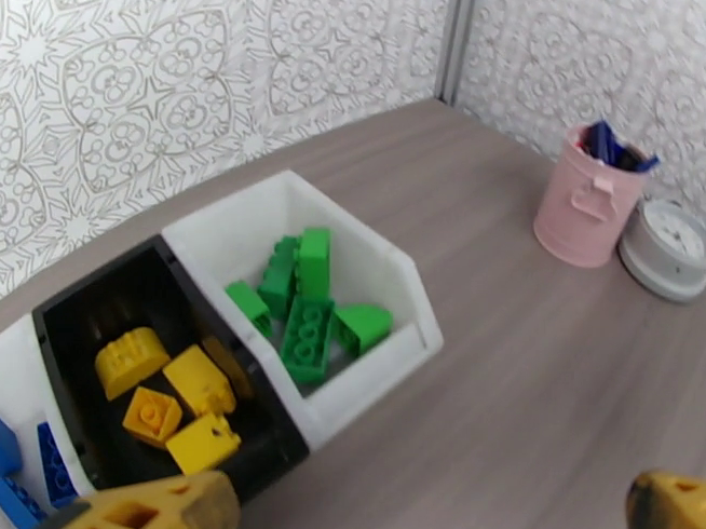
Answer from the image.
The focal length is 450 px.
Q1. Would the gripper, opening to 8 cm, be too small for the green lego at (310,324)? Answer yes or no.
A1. no

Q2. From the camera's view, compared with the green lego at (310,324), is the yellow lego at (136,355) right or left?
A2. left

